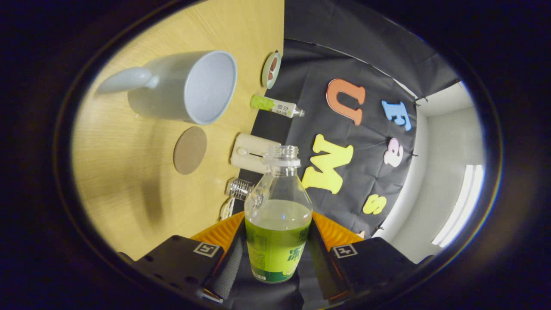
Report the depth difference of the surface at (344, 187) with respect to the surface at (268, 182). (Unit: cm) around 74.1 centimeters
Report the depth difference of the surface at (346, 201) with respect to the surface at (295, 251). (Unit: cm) around 76.7 centimeters
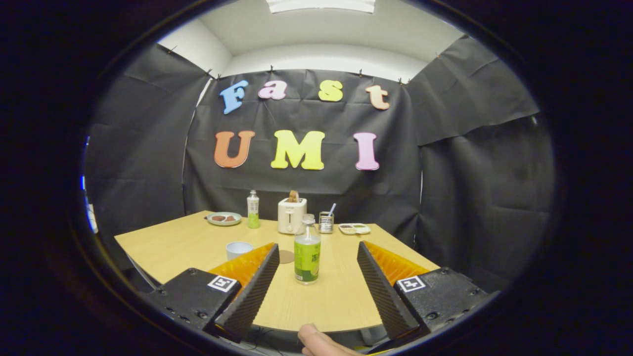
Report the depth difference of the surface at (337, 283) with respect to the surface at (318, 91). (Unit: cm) around -72.8 centimeters
